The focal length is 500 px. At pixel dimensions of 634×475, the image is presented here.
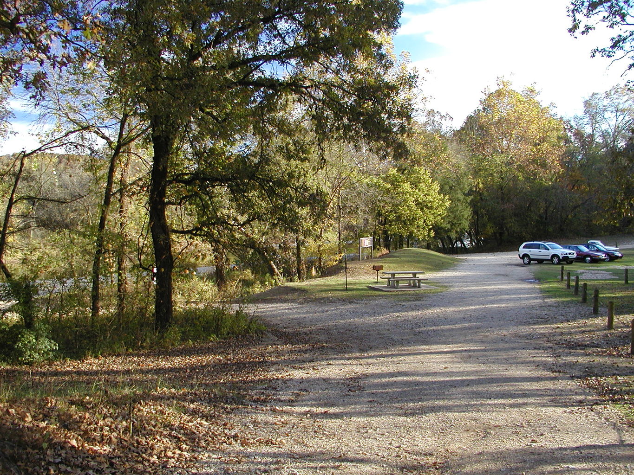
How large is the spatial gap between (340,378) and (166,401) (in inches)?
128

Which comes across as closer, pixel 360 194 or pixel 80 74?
pixel 80 74

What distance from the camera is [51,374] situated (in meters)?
8.49

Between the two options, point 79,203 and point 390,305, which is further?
point 390,305

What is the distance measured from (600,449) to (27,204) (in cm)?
1325

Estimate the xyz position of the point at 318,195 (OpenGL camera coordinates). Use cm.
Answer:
(3, 99, -1159)

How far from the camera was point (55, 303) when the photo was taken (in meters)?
11.1

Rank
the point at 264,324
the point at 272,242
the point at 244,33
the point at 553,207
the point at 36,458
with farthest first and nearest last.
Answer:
the point at 553,207
the point at 272,242
the point at 264,324
the point at 244,33
the point at 36,458

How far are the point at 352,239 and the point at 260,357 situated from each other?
25850 mm

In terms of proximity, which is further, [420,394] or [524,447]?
[420,394]

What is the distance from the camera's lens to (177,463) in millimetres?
4855

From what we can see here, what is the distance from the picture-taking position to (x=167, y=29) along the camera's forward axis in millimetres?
9102

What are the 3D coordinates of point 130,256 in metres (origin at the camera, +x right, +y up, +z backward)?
(-5.16, -0.53, -13.80)

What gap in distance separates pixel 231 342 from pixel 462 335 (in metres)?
5.52

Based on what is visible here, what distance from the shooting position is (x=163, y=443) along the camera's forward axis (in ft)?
17.2

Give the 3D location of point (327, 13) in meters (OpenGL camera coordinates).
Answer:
(0.20, 4.27, -9.48)

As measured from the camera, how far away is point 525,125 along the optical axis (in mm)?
57875

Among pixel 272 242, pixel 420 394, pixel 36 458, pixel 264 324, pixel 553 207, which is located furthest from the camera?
pixel 553 207

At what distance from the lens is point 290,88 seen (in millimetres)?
10750

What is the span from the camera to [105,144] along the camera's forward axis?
14.6 m

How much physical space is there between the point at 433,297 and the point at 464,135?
50692 mm

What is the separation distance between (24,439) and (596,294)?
14207 mm

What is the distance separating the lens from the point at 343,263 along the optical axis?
33781mm
